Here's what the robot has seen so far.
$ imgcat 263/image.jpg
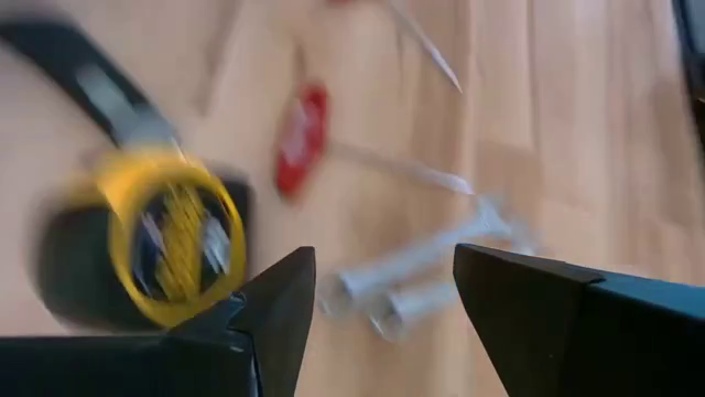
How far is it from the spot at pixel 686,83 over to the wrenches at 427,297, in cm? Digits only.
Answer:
29.6
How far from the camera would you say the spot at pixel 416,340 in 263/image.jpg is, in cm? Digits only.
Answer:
20.8
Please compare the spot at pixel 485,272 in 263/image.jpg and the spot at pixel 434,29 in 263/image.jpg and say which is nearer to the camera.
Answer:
spot at pixel 485,272 in 263/image.jpg
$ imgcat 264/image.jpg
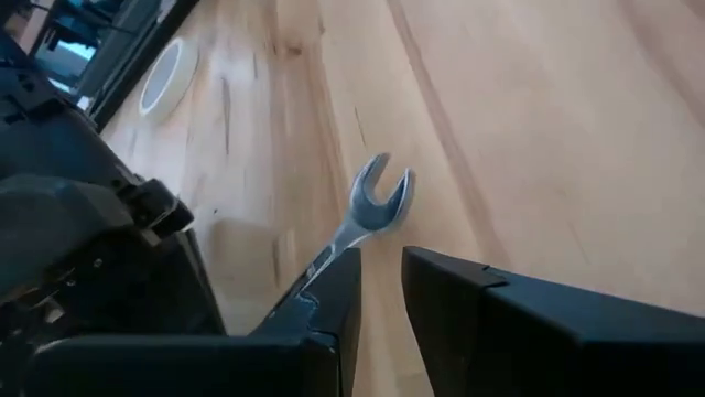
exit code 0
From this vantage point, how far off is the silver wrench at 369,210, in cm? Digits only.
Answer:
15.0
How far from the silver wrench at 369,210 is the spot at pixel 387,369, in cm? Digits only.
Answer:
6.1
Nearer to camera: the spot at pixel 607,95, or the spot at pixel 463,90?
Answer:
spot at pixel 607,95
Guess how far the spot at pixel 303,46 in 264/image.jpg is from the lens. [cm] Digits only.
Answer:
24.5
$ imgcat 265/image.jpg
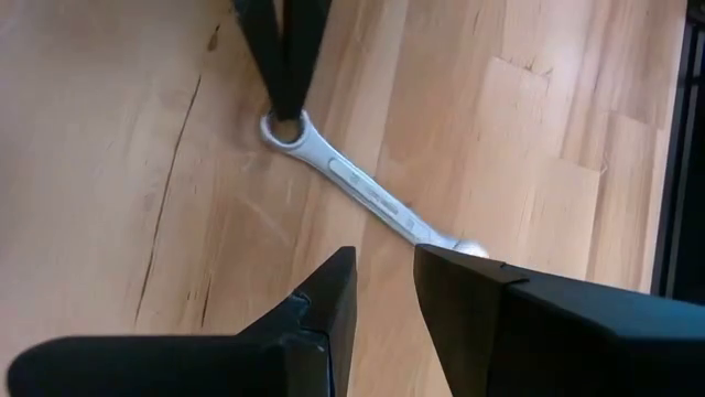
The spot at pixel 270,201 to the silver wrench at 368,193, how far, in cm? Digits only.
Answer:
4.3
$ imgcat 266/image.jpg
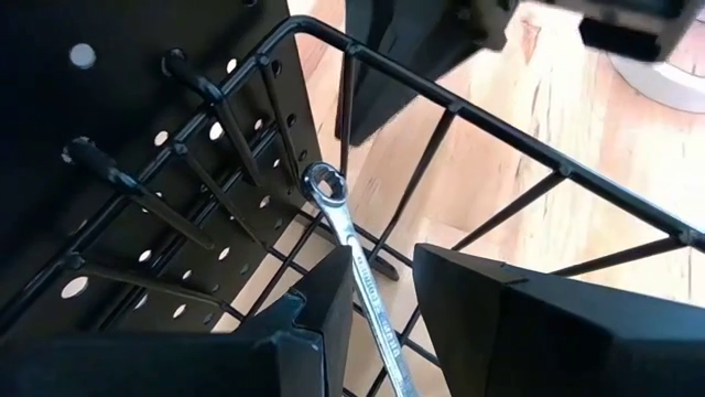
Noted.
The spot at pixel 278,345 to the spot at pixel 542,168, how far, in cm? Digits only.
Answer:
22.0
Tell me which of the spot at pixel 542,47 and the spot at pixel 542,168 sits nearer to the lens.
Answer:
spot at pixel 542,168
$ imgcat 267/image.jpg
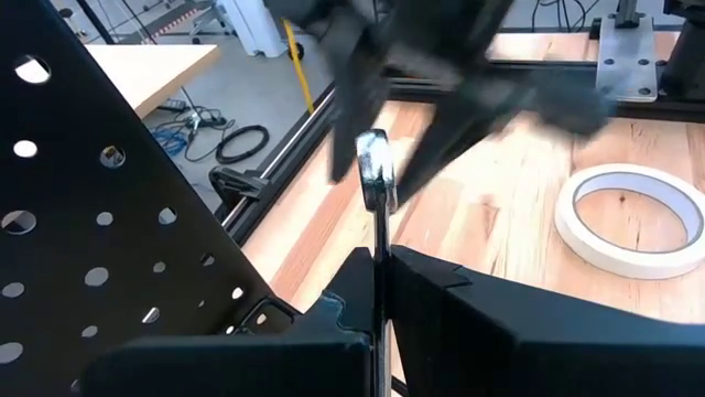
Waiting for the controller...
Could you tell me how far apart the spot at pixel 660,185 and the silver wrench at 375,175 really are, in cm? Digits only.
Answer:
30.8
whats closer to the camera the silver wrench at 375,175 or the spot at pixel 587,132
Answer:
silver wrench at 375,175
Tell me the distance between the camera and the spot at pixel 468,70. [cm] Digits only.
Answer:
17.0
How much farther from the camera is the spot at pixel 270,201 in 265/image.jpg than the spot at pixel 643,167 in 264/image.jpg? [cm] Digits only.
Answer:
5.4
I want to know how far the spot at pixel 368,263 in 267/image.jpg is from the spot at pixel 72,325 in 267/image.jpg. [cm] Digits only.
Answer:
15.1
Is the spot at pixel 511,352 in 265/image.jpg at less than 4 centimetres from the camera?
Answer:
No.
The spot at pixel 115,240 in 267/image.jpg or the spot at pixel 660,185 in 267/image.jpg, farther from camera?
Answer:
spot at pixel 660,185 in 267/image.jpg
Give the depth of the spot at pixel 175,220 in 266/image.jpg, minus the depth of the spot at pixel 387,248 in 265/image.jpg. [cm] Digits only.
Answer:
-6.6
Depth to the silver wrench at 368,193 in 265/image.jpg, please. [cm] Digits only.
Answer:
16.0
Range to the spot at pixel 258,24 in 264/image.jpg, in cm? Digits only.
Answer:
31.3
